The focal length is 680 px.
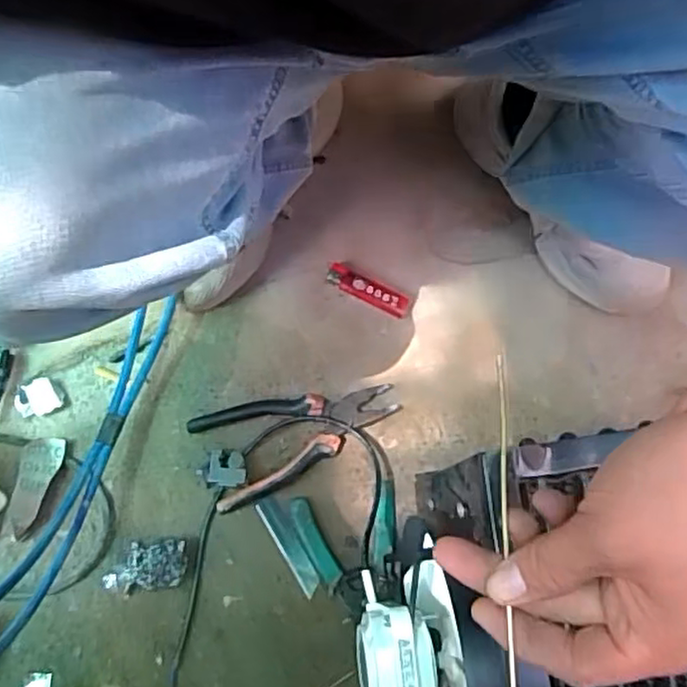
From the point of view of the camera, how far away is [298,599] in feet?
1.953

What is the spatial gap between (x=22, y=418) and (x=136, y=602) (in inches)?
7.87

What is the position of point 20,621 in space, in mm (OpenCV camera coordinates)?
(-239, 206, 480)

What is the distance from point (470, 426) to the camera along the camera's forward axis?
647 millimetres

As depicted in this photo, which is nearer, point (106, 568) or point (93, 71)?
point (93, 71)

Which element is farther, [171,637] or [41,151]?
[171,637]

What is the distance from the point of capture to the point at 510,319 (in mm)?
684

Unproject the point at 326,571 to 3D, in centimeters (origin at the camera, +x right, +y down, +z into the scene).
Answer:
(-1.5, 20.4, 59.2)

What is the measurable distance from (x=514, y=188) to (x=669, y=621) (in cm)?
45.2

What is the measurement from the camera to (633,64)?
365 millimetres

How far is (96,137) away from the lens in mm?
269

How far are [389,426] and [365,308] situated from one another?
11.9 centimetres

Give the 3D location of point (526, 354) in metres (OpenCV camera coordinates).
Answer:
(0.180, 0.012, 0.676)

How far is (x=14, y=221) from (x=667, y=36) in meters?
0.317

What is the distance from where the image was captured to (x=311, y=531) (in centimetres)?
60.4

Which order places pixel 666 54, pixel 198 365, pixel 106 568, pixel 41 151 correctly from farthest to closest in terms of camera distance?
1. pixel 198 365
2. pixel 106 568
3. pixel 666 54
4. pixel 41 151

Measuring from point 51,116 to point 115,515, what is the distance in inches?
16.94

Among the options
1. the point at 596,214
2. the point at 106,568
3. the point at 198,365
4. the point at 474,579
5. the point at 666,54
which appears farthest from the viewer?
the point at 198,365

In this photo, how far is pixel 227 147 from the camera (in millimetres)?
337

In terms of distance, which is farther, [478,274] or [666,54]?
[478,274]

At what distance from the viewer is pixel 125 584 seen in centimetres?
57.2

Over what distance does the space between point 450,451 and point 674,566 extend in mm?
416

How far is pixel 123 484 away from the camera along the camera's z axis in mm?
611
